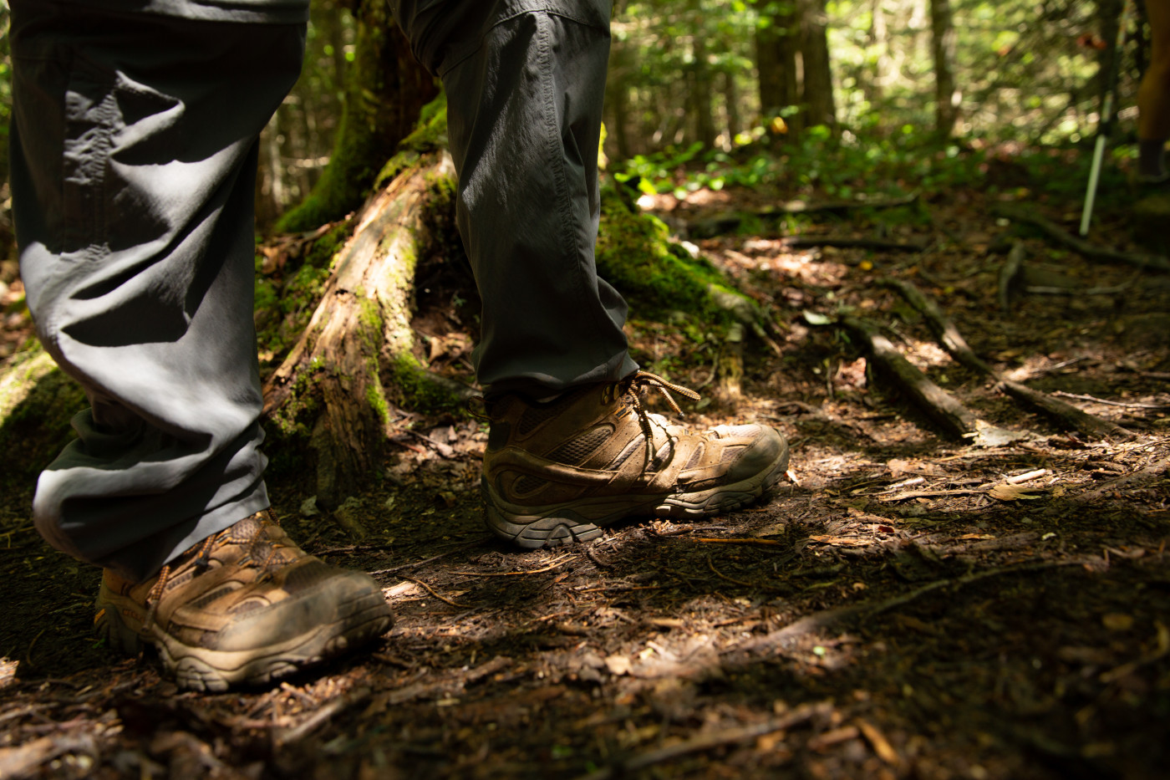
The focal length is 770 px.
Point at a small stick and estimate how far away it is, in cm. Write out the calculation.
Position in the image: (518, 573)
Edges: (452, 573), (571, 558)
Apparent size = √((571 - 452)² + (573 - 558)²) = 120 px
True size ≈ 11.4 cm
Depth = focal length · true size / apparent size = 770 · 11.4 / 120 = 73.2 cm
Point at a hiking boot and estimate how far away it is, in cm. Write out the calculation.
Position in the image: (614, 463)
Edges: (483, 470), (787, 456)
Apparent size = √((787 - 483)² + (470 - 456)²) = 304 px
True size ≈ 30.2 cm
Depth = focal length · true size / apparent size = 770 · 30.2 / 304 = 76.5 cm
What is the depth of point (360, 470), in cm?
95.9
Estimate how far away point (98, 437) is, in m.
0.58
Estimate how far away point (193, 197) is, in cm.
57.8
